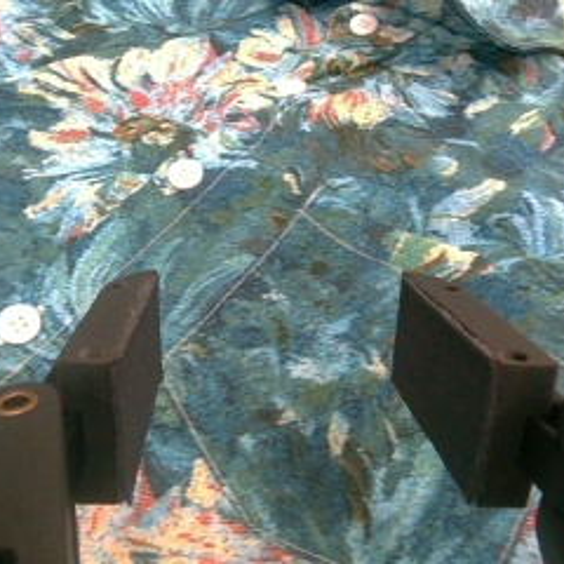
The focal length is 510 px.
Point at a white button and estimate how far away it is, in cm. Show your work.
Location: (19, 323)
Opposite edges: (17, 304), (17, 344)
Apparent span = 344 - 304 = 40 px
Physical span ≈ 1.3 cm
Depth = focal length * physical span / apparent span = 510 * 1.3 / 40 = 16.6 cm
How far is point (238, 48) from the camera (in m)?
0.235
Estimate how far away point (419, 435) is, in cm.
14.3
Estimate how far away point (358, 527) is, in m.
0.130
